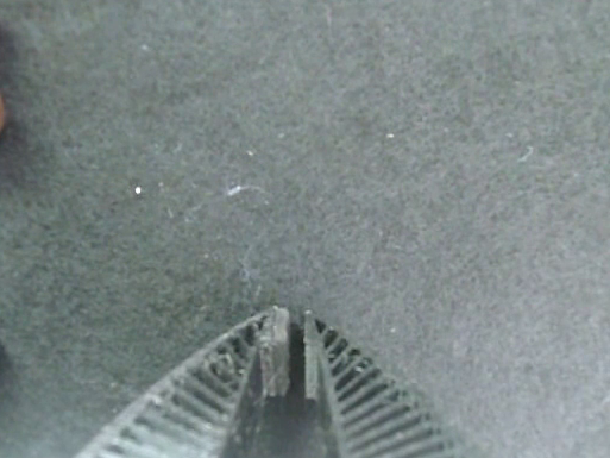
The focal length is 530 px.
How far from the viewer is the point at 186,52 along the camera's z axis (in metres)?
0.14

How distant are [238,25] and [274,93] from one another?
0.064 feet

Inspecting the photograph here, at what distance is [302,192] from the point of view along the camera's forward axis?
139mm

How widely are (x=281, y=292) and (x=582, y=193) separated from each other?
3.19 inches

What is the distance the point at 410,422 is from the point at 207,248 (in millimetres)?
69

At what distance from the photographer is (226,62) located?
141mm

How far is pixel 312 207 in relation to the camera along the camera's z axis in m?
0.14

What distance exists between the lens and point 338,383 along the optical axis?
4.38 inches

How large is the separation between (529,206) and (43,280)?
12.7 cm

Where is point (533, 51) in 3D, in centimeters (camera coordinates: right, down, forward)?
(5.8, -4.5, 13.7)

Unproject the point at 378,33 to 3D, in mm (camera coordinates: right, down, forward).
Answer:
(19, -50, 139)

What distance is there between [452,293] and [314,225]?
4.0cm

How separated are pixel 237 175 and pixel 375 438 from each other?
0.245 ft

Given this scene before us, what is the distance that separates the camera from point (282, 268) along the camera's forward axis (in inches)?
5.47

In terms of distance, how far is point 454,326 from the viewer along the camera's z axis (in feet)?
0.45

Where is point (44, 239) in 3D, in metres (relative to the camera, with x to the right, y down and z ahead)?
(-0.068, 0.003, 0.143)

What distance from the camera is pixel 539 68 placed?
0.14 metres

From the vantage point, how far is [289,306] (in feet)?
0.46
